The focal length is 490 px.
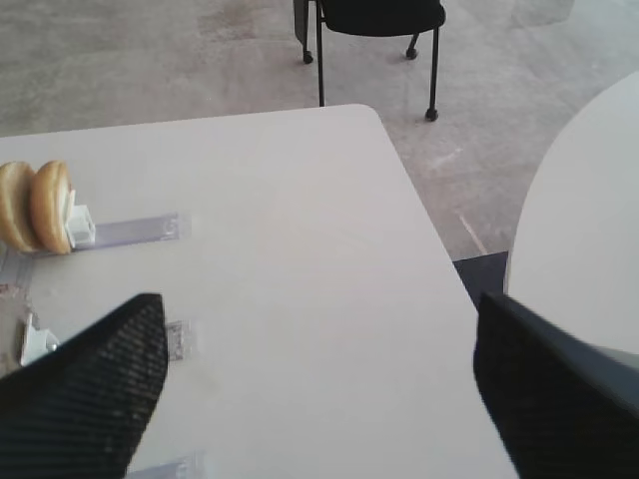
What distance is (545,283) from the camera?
57.2 cm

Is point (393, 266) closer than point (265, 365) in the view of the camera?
No

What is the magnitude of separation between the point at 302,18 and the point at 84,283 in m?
1.743

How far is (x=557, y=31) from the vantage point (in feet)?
8.146

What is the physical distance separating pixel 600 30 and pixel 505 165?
136.4cm

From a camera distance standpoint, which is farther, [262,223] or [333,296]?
[262,223]

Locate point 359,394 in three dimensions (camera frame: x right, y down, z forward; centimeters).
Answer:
(3.3, 15.0, 42.9)

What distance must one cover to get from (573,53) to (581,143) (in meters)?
1.882

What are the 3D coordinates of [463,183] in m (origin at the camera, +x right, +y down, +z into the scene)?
(0.476, -0.136, 1.645)

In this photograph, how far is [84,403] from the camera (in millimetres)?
83

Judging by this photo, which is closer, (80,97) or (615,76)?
(80,97)

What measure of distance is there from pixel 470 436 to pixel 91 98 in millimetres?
1922

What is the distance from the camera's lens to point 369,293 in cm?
50.2

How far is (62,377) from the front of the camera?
80mm

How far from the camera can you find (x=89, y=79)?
6.528ft

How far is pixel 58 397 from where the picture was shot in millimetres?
75

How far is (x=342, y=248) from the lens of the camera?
1.778ft
